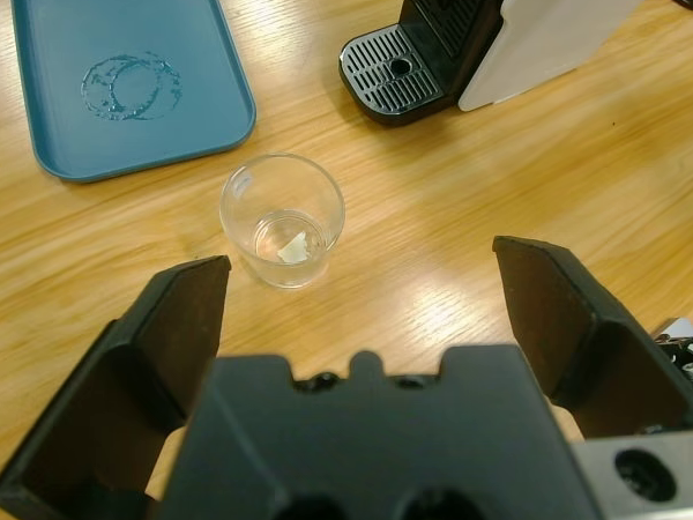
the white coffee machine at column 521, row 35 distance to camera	26.2 centimeters
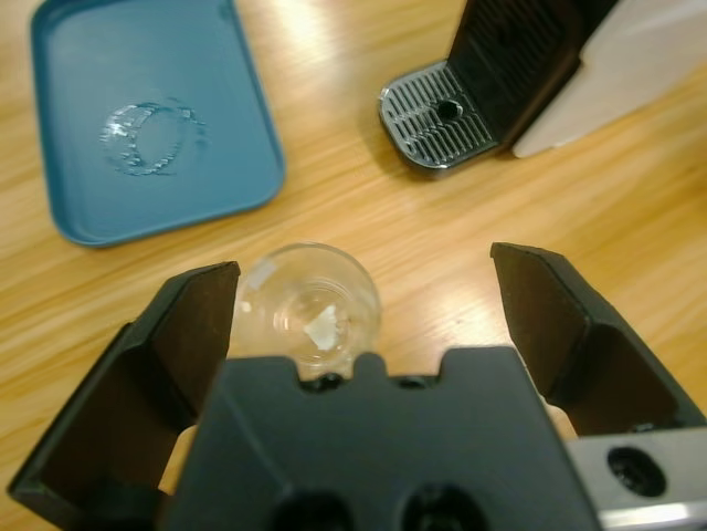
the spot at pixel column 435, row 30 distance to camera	30.0 centimeters
